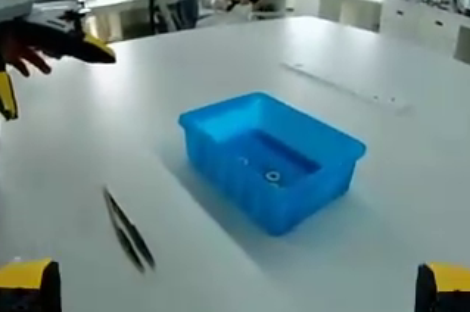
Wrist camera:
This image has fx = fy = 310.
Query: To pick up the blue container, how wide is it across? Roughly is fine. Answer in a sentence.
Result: The width of the blue container is 17 cm.
